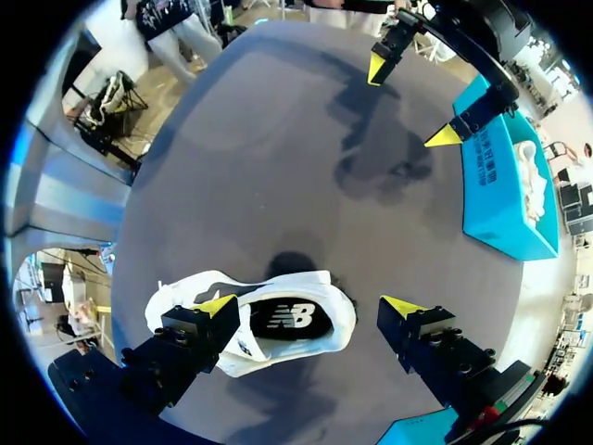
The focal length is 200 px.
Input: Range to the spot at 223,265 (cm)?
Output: roughly 25.6 centimeters
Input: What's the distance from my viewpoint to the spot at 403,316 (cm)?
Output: roughly 7.2 centimeters
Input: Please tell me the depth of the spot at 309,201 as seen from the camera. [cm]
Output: roughly 27.5 centimeters
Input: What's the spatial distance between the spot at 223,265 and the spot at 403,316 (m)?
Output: roughly 0.246 meters
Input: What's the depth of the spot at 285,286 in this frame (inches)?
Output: roughly 7.3 inches
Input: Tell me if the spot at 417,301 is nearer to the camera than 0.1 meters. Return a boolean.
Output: false
